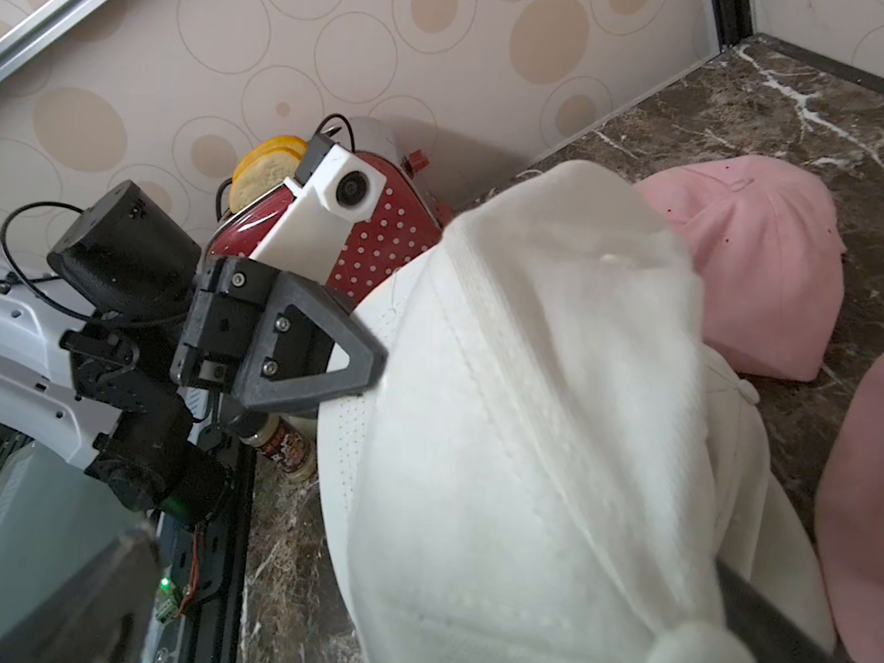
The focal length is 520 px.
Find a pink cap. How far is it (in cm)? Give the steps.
Position in the image: (751, 210)
Endpoints: (719, 161), (815, 375)
Apparent span = √((815 − 719)² + (375 − 161)²) = 235 px
True span ≈ 16.7 cm
Distance from the camera = focal length × true span / apparent span = 520 × 16.7 / 235 = 37.0 cm
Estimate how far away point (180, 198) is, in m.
0.71
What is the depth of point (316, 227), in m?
0.30
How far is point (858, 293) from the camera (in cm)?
37.6
